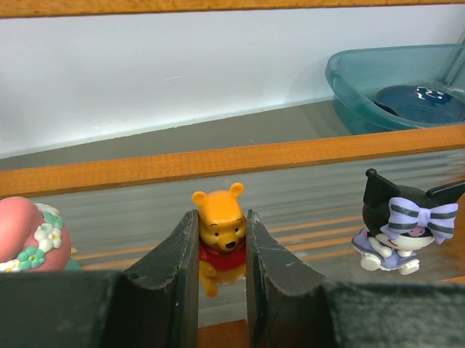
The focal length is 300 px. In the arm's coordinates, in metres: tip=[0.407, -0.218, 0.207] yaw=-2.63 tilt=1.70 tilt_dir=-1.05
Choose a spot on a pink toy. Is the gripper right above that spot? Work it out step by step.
Pink toy: at (18, 234)
Spot straight below the gripper: (223, 219)
Gap right in the image ≈ -0.078 m
Gap up in the image ≈ -0.030 m
Image right, in the arm's axes = (cos(yaw), sin(yaw)) = (cos(-2.63), sin(-2.63)) = (-0.872, -0.490)
Image up, in the arm's axes = (-sin(yaw), cos(yaw)) = (0.490, -0.872)
Move = gap right * image right + gap up * image up = -0.078 * (-0.872, -0.490) + (-0.030) * (0.490, -0.872) = (0.053, 0.064) m
Goal = tip + move = (0.407, -0.218) + (0.053, 0.064) = (0.460, -0.154) m
Distance to move = sqrt(0.053^2 + 0.064^2) = 0.083 m
Lined up (within 0.02 m)? 0.083 >= 0.02, so no
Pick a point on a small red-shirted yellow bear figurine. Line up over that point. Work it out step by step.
Small red-shirted yellow bear figurine: at (222, 218)
Spot straight below the gripper: (223, 219)
Gap right in the image ≈ -0.001 m
Gap up in the image ≈ -0.014 m
Image right, in the arm's axes = (cos(yaw), sin(yaw)) = (cos(-2.63), sin(-2.63)) = (-0.872, -0.490)
Image up, in the arm's axes = (-sin(yaw), cos(yaw)) = (0.490, -0.872)
Move = gap right * image right + gap up * image up = -0.001 * (-0.872, -0.490) + (-0.014) * (0.490, -0.872) = (-0.006, 0.013) m
Goal = tip + move = (0.407, -0.218) + (-0.006, 0.013) = (0.401, -0.205) m
Distance to move = sqrt((-0.006)^2 + 0.013^2) = 0.014 m
Lined up already (within 0.02 m)? 0.014 < 0.02, so yes
